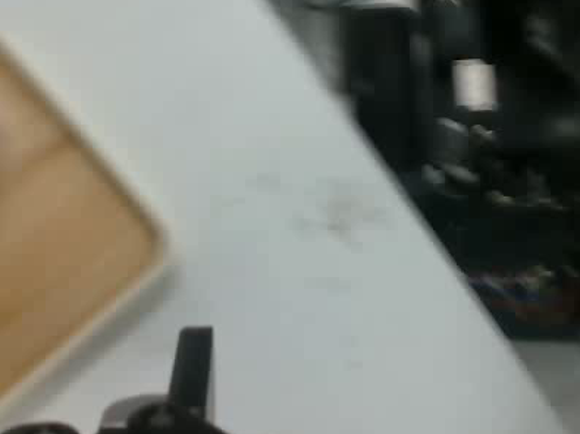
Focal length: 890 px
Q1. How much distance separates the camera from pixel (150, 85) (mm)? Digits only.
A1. 477

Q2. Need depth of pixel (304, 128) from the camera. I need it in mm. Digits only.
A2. 468

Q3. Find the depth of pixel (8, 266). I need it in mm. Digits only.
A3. 460

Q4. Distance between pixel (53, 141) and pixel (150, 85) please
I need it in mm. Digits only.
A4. 60

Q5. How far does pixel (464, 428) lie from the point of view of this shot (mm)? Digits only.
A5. 435

